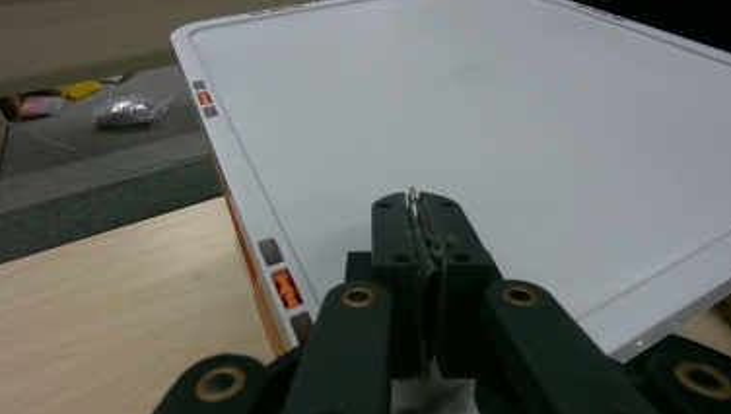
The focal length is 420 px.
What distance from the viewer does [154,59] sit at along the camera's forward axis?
4.478 ft

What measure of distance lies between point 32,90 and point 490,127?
1.571 m

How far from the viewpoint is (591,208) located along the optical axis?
0.126 metres

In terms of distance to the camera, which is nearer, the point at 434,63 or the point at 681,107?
the point at 681,107

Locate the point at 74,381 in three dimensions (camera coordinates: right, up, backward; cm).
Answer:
(-18.0, -10.9, -26.7)

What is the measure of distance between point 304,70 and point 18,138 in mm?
2036

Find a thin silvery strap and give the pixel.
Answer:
[415, 208]

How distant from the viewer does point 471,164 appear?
0.144 m

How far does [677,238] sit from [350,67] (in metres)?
0.152

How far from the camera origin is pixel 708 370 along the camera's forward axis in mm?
56

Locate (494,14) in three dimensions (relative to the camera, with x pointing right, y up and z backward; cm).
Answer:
(8.2, 12.2, -26.2)

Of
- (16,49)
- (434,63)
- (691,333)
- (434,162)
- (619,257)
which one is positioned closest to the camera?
(619,257)

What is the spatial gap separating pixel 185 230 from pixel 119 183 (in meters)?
1.313

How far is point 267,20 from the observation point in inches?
10.14

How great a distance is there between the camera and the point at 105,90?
2.022 metres

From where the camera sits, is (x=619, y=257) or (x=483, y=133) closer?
(x=619, y=257)

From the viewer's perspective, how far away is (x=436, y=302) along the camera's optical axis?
8.0cm

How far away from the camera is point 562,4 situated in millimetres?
271
